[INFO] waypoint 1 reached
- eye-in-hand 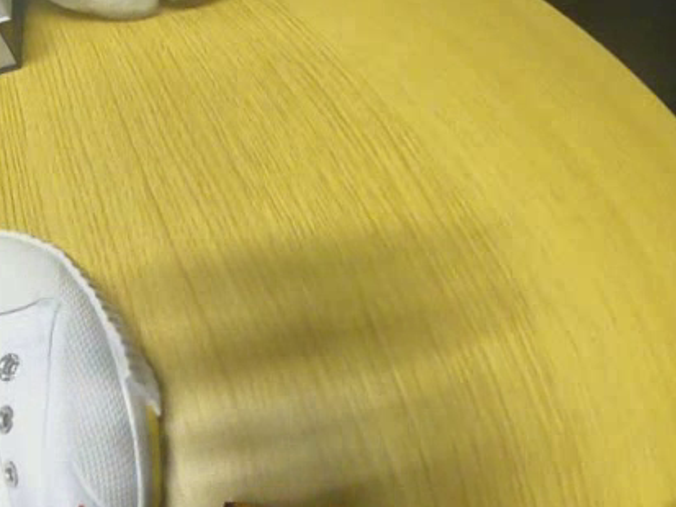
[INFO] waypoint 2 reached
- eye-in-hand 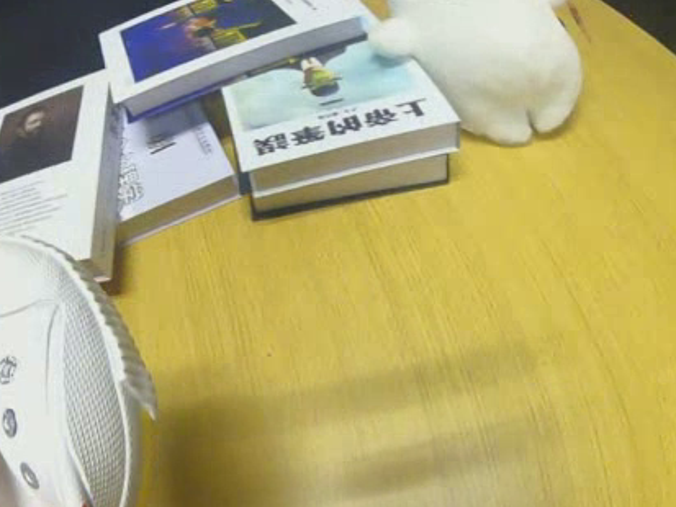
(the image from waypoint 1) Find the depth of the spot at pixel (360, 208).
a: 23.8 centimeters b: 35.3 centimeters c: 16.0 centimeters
a
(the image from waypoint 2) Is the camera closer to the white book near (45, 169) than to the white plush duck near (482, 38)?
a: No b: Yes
a
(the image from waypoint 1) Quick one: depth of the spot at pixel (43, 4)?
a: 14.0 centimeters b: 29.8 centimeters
b
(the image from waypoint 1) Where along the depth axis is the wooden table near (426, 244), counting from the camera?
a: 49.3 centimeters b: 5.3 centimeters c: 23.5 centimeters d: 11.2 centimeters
c
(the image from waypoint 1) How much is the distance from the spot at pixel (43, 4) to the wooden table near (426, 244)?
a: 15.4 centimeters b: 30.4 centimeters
b
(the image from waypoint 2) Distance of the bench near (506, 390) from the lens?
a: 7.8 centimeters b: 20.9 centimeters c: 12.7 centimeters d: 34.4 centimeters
d
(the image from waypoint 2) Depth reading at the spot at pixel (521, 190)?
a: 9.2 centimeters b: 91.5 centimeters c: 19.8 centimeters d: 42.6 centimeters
d
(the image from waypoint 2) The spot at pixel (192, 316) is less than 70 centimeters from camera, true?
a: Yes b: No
a
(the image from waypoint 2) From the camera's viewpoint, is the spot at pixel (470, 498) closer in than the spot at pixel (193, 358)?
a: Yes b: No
a
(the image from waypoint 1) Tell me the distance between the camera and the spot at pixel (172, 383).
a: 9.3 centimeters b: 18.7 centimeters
b
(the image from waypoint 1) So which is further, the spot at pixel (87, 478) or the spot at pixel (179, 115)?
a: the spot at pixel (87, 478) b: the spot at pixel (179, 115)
b
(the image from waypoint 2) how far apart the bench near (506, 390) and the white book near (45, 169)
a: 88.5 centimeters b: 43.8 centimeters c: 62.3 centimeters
b
